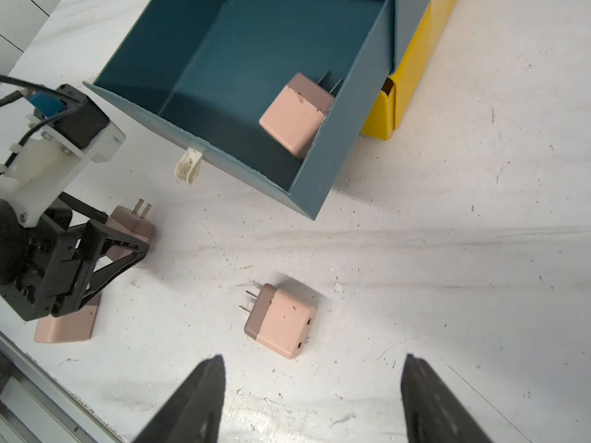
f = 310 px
> Sideways bump of the yellow block at pixel (390, 107) with the gripper: trailing edge is right or left, camera view?
Left.
> After a vertical cut through the gripper's center, which piece, right or left, should I keep to get rid of the yellow block at pixel (390, 107)?
Left.
